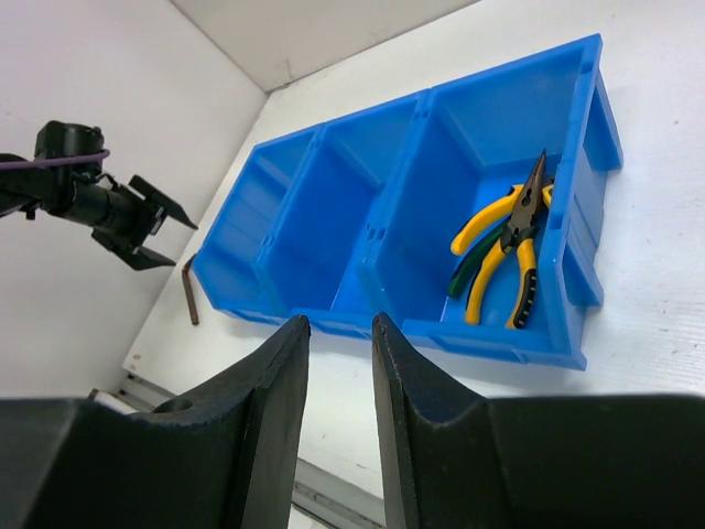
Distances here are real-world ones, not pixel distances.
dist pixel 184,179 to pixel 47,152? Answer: around 39.9 centimeters
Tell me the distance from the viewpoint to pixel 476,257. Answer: around 40.9 centimeters
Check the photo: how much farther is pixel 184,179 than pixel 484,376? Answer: around 55.0 centimeters
